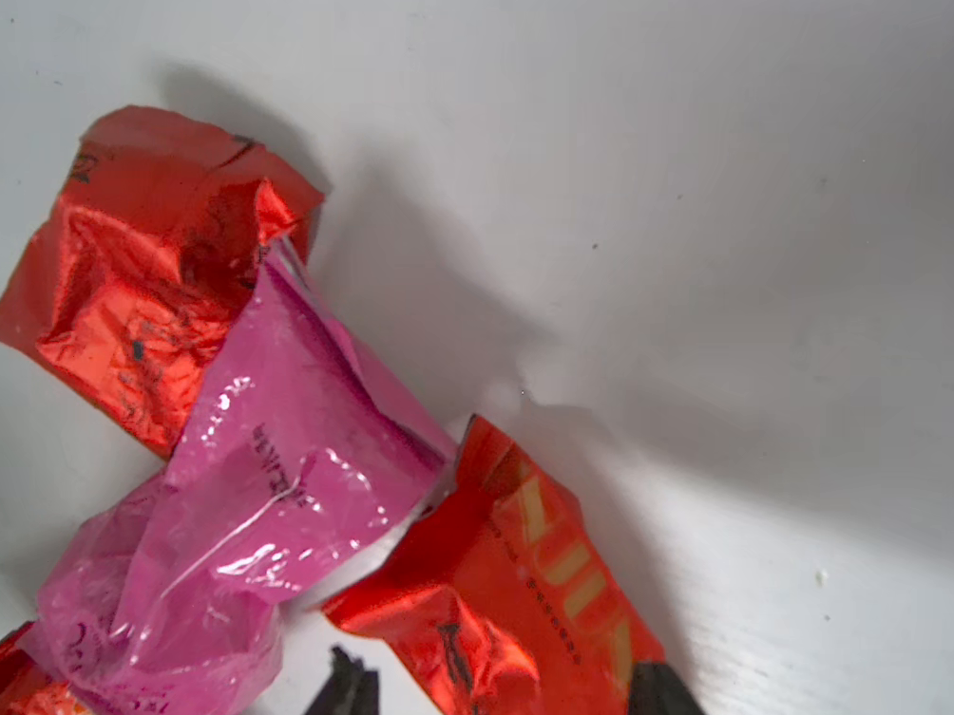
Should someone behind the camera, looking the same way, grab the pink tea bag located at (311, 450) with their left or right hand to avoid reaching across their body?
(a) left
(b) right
(a) left

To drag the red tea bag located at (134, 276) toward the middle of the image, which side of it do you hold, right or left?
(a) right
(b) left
(a) right

